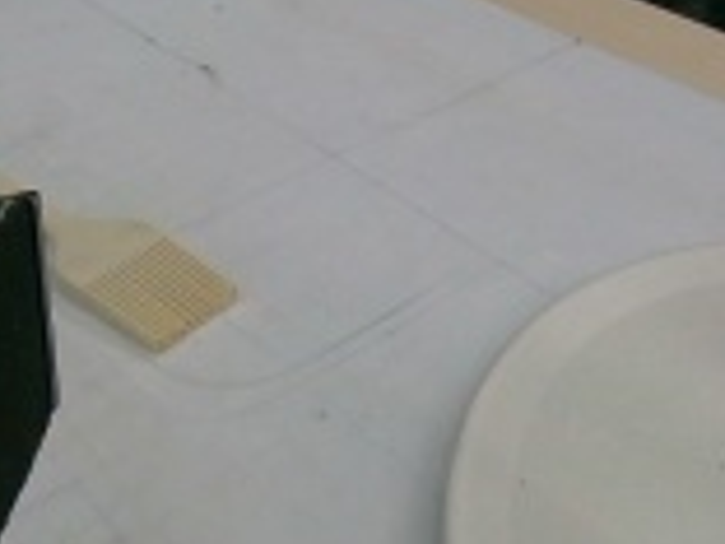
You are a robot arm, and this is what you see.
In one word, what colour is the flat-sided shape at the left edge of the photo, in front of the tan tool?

Black

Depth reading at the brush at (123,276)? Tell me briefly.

Roughly 27 cm from the viewpoint.

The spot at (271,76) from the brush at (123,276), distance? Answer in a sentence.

They're about 13 cm apart.

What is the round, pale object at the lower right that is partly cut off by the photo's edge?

It looks like a white plate.

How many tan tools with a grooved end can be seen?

There is one tan tool with a grooved end.

